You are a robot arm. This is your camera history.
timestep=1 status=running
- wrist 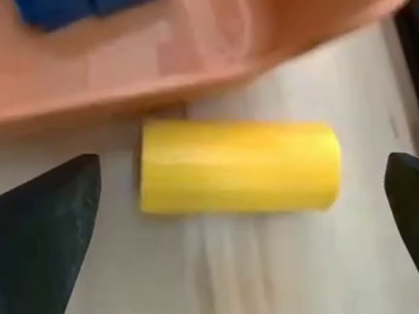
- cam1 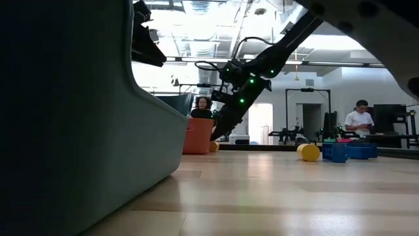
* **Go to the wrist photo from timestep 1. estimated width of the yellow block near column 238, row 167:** 1.2 inches
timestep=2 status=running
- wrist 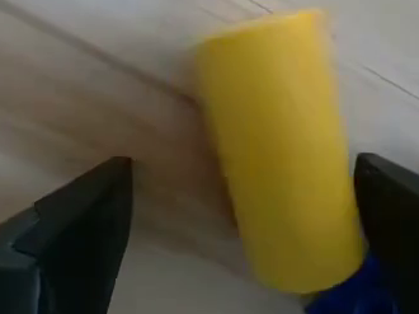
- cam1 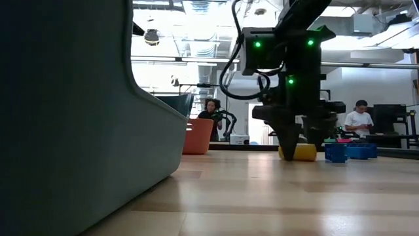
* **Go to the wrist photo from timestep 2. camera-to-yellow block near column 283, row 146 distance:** 3.5 inches
